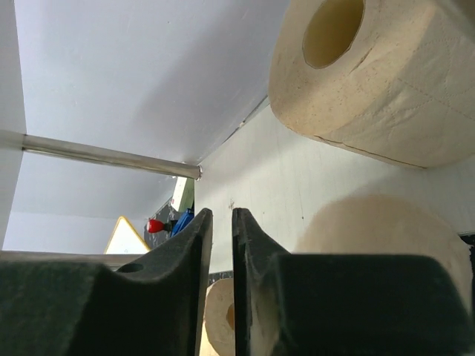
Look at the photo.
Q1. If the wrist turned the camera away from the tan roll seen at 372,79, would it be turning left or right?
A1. left

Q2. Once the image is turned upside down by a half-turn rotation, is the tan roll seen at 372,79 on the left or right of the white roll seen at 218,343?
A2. left

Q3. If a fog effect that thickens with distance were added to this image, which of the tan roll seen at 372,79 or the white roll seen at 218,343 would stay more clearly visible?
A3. the tan roll

